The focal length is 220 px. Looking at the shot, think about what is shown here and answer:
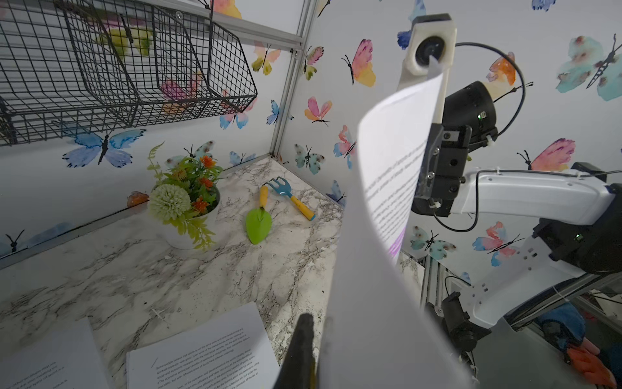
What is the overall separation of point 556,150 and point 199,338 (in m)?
0.899

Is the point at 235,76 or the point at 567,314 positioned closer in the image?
the point at 235,76

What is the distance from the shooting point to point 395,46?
2.099 ft

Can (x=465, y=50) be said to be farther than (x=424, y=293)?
No

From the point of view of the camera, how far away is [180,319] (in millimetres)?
402

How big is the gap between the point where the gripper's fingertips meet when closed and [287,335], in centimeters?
41.4

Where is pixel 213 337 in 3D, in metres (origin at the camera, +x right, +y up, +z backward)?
(-0.185, -0.240, -0.400)

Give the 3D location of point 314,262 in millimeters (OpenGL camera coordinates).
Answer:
(0, -166, -601)

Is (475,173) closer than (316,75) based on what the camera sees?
Yes

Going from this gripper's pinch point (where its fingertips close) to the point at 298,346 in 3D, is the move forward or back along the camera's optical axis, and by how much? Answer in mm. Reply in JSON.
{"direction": "back", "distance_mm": 23}

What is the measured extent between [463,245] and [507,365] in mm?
311

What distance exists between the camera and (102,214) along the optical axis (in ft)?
1.638

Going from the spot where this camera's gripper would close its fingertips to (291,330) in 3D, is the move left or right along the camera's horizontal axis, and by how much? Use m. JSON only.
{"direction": "left", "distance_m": 0.047}

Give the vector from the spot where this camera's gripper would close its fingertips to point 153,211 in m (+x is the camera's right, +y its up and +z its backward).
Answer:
(-0.277, 0.029, -0.280)

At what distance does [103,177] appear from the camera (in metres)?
0.465

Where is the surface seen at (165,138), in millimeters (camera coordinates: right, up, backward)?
(-367, 137, -538)

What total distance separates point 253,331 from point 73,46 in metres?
0.528

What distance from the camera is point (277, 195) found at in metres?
0.747

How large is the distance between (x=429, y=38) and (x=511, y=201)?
0.253 metres

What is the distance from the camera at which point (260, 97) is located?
2.464 feet

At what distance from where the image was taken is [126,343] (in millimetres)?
354

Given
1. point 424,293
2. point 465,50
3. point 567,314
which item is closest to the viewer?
point 465,50

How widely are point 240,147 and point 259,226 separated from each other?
33.9 centimetres

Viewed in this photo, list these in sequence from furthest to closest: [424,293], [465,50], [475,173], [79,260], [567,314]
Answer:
[567,314]
[424,293]
[465,50]
[79,260]
[475,173]

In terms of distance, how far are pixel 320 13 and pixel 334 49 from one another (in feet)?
0.363

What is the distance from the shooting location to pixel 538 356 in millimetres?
640

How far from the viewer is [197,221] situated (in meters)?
0.416
